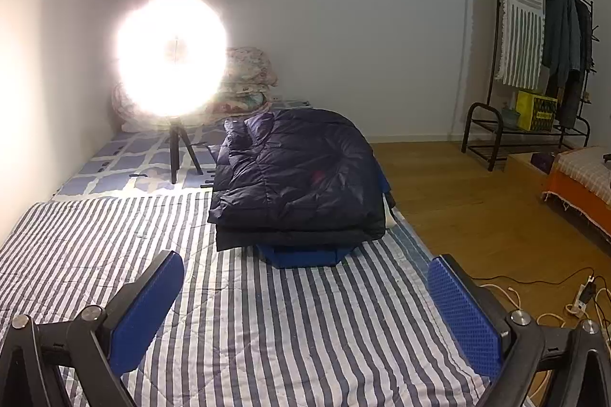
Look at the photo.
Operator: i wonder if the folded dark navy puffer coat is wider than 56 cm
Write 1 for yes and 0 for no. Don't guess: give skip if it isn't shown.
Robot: 0
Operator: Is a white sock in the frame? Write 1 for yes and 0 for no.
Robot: 0
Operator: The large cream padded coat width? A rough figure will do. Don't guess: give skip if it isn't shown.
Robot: skip
